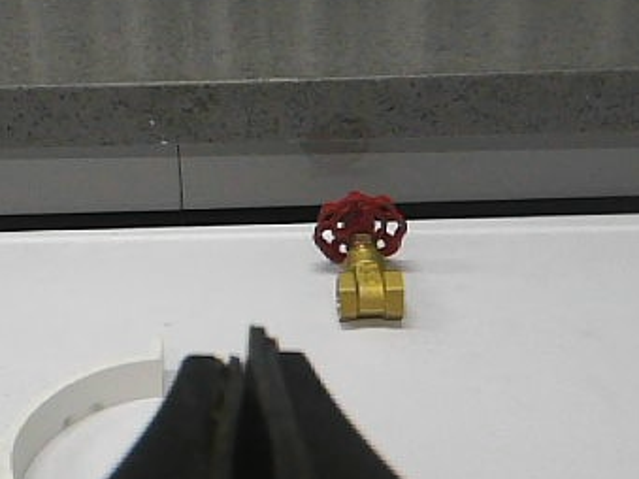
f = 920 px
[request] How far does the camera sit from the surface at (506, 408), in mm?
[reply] Around 424 millimeters.
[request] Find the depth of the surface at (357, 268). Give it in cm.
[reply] The depth is 48.8 centimeters.
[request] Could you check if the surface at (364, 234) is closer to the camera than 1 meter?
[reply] yes
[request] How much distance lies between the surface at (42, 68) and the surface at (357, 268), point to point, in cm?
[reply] Straight line: 23.9 centimeters.
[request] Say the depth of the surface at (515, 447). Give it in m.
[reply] About 0.401 meters from the camera.
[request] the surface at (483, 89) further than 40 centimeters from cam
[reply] yes
